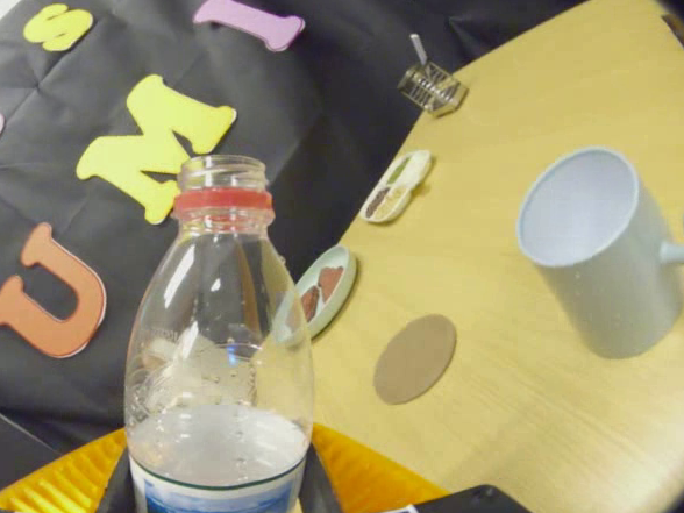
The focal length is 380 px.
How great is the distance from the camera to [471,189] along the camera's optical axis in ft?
1.557

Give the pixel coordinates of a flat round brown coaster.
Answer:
(414, 357)

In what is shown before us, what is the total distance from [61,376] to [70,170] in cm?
59.9

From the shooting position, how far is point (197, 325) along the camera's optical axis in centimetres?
9.3

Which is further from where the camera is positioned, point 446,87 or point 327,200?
point 327,200

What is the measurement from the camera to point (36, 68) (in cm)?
70.1

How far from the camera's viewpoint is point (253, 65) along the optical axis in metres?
0.816

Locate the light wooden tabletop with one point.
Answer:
(539, 428)

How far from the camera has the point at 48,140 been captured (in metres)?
0.714

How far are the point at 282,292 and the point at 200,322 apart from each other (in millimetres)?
26

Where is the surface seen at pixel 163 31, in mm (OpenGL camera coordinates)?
(-406, 717, -781)

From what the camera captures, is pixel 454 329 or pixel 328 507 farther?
pixel 454 329

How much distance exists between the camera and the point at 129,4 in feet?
2.484

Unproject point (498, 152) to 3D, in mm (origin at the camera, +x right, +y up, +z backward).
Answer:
(222, 155, -466)

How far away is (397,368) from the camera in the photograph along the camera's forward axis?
0.351 m

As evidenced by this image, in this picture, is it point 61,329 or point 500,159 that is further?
point 61,329

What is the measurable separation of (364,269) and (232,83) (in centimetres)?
61.5

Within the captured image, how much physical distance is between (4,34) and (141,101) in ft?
2.316

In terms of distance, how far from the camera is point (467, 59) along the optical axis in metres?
0.964
